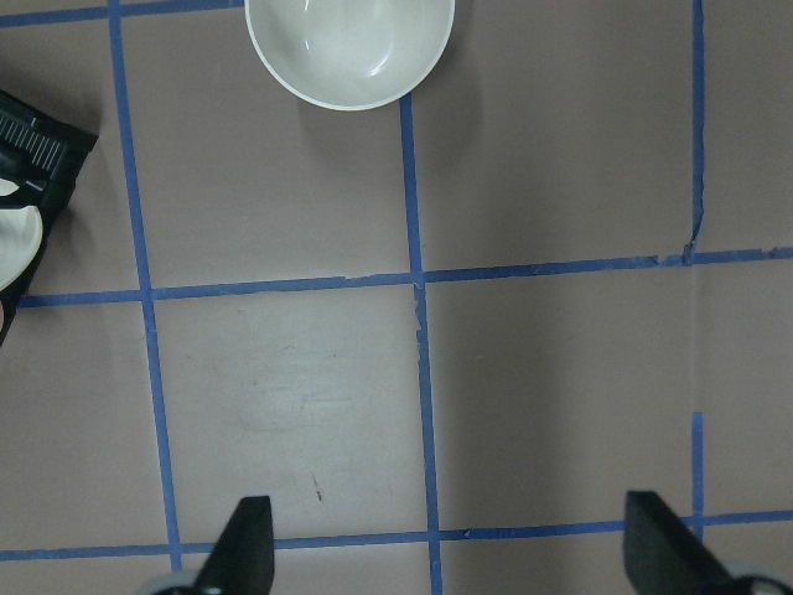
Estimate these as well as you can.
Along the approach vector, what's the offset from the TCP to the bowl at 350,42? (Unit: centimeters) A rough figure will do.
34cm.

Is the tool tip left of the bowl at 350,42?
No.

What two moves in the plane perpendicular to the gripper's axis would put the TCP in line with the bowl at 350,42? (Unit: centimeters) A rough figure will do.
Left 6cm / up 23cm.

